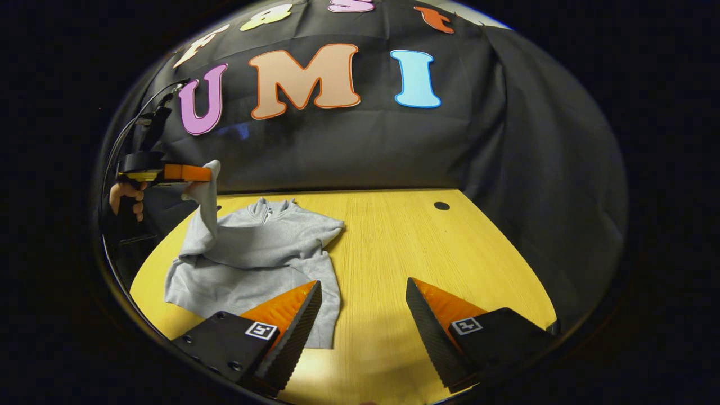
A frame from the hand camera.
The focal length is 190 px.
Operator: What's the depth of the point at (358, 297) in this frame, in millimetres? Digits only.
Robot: 286
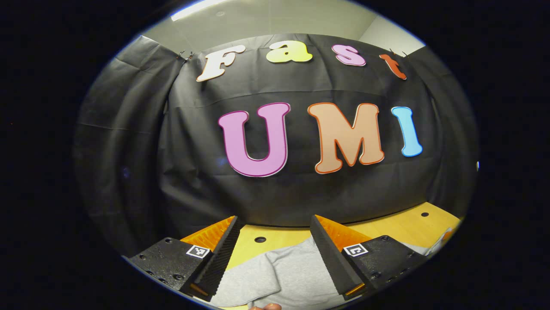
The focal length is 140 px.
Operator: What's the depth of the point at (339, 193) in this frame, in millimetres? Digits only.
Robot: 508
